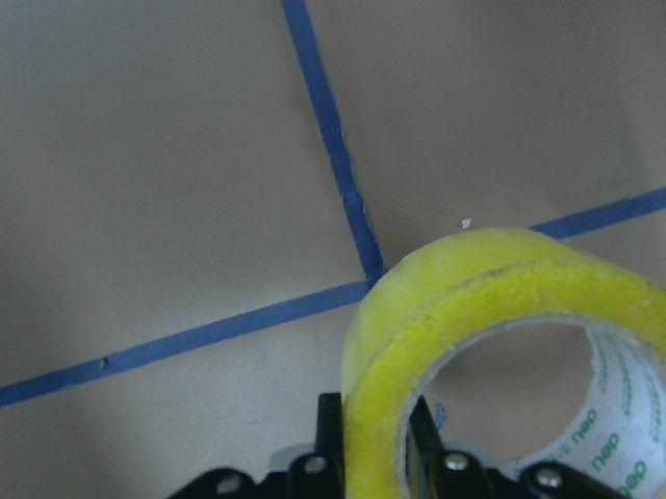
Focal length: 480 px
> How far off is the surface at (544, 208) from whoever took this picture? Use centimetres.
21.8
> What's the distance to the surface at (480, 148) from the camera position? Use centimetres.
21.4
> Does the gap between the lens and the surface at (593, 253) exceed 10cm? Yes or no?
yes
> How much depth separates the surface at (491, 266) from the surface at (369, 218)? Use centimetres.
8.7
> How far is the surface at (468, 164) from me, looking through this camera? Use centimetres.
21.5
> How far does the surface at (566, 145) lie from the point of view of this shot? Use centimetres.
21.4
